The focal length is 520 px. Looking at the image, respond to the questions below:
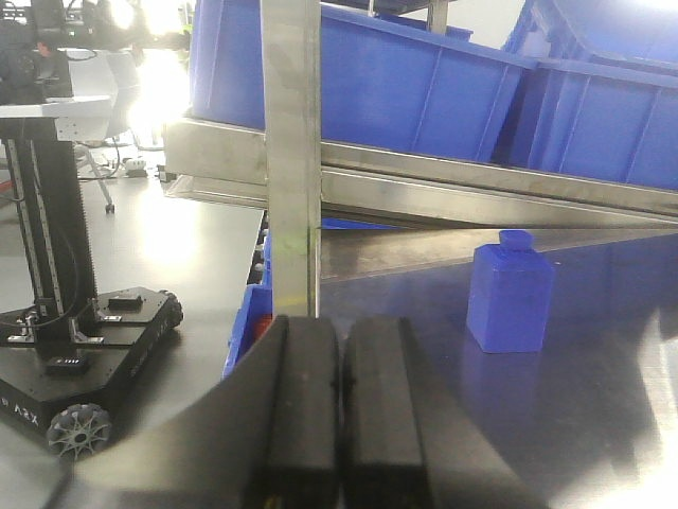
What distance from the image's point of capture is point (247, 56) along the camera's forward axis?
0.664 m

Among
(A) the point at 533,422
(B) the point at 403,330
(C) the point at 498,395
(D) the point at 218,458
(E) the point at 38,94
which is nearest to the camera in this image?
(D) the point at 218,458

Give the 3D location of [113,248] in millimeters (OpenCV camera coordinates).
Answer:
(-1085, 90, 2678)

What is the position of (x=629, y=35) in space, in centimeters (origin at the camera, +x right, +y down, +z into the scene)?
(55.8, -36.0, 96.5)

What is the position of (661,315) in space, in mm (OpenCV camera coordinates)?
(292, 74, 457)

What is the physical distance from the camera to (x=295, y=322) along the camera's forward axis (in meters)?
0.109

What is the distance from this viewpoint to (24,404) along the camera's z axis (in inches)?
54.48

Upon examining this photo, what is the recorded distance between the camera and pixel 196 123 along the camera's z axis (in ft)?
2.131

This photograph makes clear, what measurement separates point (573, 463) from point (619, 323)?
0.192 metres

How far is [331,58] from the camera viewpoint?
0.692 m

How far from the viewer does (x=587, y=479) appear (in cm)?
28.0

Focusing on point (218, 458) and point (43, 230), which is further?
point (43, 230)

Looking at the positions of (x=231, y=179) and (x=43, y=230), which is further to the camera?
(x=43, y=230)

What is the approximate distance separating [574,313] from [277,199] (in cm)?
34.2

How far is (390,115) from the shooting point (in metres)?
0.730

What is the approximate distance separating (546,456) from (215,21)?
23.15 inches

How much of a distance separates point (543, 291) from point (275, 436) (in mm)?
349

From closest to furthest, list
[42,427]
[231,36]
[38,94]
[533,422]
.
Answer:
1. [533,422]
2. [231,36]
3. [38,94]
4. [42,427]

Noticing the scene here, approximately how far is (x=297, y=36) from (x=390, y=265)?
26.7cm

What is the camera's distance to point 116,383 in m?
1.443

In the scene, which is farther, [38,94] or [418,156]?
[38,94]

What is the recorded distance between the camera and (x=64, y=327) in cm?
153.7

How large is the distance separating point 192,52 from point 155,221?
2.597 metres
